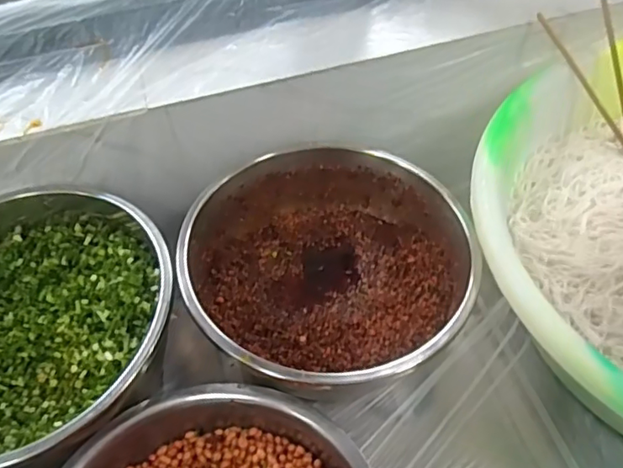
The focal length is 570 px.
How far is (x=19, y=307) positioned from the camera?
72.5 cm

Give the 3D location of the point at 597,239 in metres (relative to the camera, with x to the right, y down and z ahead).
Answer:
(0.333, 0.006, 0.669)

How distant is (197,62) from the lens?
2.544 ft

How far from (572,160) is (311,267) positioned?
1.272 ft

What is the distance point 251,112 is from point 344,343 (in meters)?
0.320

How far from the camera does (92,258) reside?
0.743 meters

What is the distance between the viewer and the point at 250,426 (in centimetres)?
65.0

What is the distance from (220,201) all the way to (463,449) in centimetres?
43.2

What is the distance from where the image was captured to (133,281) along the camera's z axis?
71.7 centimetres

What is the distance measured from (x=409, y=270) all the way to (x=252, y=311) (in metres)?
0.213

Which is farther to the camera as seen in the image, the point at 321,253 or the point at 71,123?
the point at 321,253

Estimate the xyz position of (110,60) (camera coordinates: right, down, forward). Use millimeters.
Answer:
(-274, -237, 782)

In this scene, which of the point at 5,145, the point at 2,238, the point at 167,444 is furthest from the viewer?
the point at 2,238

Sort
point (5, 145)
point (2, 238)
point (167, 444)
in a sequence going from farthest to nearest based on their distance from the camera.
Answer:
point (2, 238)
point (5, 145)
point (167, 444)

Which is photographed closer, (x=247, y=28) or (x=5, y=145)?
(x=5, y=145)

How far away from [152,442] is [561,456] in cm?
47.4

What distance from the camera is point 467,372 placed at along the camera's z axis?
73.4cm

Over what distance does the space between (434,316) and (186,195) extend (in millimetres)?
367

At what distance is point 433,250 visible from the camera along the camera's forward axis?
0.765 metres

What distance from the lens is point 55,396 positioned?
27.29 inches

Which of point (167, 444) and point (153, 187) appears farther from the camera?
point (153, 187)

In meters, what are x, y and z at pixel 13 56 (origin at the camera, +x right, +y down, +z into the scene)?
(-0.408, -0.242, 0.784)

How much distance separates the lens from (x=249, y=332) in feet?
2.297
